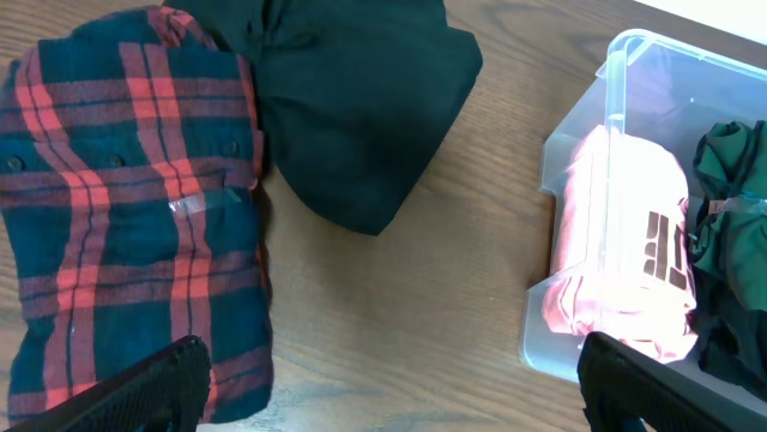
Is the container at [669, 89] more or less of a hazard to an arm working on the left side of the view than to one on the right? less
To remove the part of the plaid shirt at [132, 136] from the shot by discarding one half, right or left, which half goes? left
